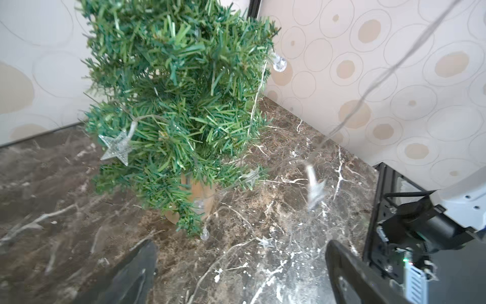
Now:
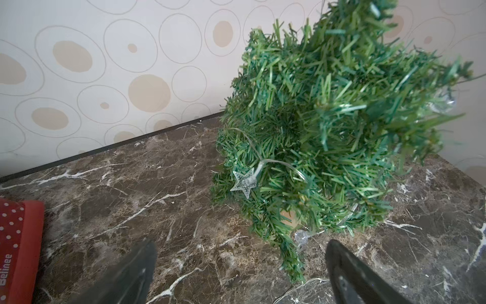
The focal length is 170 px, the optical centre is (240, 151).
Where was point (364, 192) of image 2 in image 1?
[227, 130]
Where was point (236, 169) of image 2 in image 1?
[103, 133]
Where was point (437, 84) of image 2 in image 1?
[260, 38]
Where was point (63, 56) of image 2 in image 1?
out of view
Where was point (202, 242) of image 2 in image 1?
[106, 254]
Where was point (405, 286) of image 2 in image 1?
[300, 223]
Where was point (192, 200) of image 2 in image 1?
[86, 211]
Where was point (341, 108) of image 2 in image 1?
[183, 46]
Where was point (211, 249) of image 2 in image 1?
[118, 258]
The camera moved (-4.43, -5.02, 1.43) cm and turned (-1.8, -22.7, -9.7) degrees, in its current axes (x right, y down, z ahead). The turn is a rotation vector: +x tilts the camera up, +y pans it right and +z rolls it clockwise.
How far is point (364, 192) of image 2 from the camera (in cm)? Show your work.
Same point in image 1: (227, 130)
Lens distortion: small
With the camera's turn undone = (227, 130) rotated by (1.8, 22.7, 9.7) degrees = (301, 127)
Disparity in y = 127 - 192 = -65 px
Pixels from centre = 127 - 151 = -24 px
Depth = (focal length * move down - pixels from centre * move ahead) / disparity = (170 * (-5.02) - (-24) * 1.43) / (-65) = (-853.4 - (-34.32)) / (-65) = -819.08 / (-65) = 12.6 cm
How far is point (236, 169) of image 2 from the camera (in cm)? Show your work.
Same point in image 1: (103, 133)
Lens distortion: small
With the camera's turn undone = (103, 133) rotated by (1.8, 22.7, 9.7) degrees = (194, 118)
Disparity in y = 118 - 169 = -51 px
Pixels from centre = 118 - 151 = -33 px
Depth = (focal length * move down - pixels from centre * move ahead) / disparity = (170 * (-5.02) - (-33) * 1.43) / (-51) = (-853.4 - (-47.19)) / (-51) = -806.21 / (-51) = 15.8 cm
